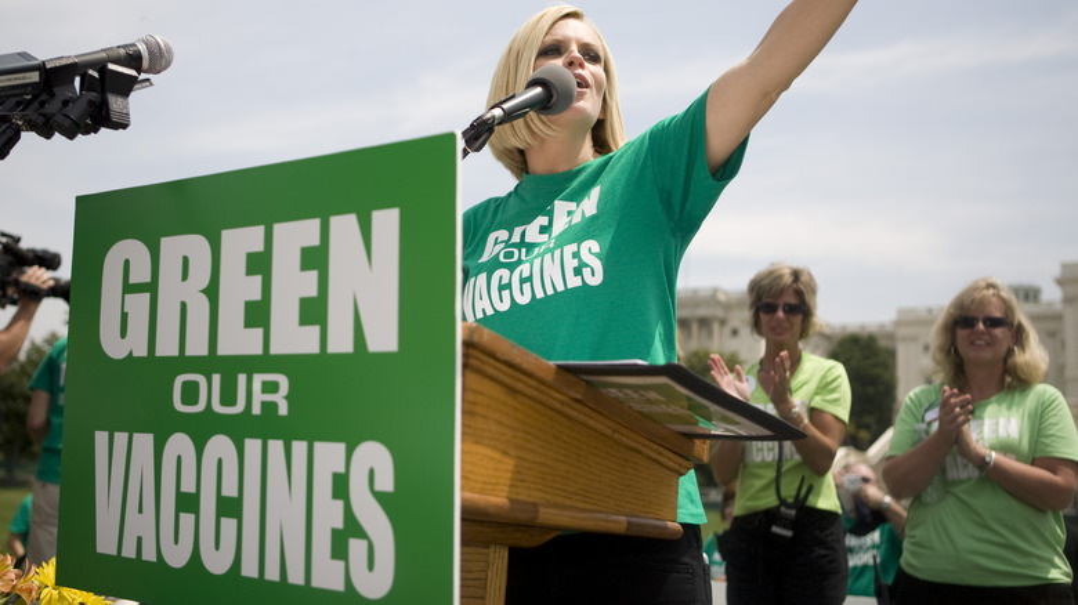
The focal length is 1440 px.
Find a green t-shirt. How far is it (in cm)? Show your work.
Position in the image: (599, 252)
Edge pixels: (532, 351), (702, 98)
Span in pixels = √((702 − 532)² + (351 − 98)²) = 305 px
Real span ≈ 44.3 cm
Depth = focal length × real span ÷ span in pixels = 1440 × 44.3 ÷ 305 = 209.2 cm
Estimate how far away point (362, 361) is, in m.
1.677
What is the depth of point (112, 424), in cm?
182.4
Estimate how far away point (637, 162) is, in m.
2.114
